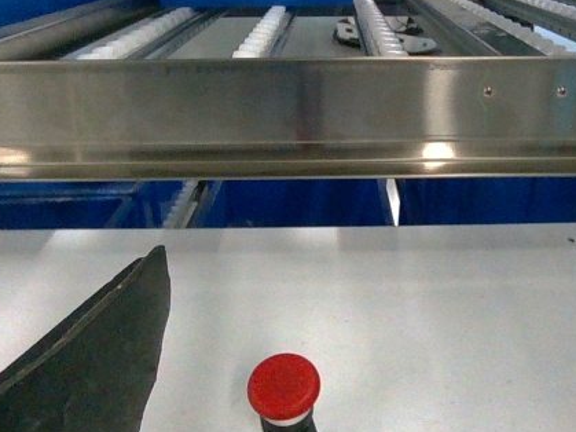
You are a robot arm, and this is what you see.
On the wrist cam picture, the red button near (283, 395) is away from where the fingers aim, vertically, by one hundred seventy-four millimetres down.
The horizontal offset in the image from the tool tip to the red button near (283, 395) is thirty-seven millimetres to the left.
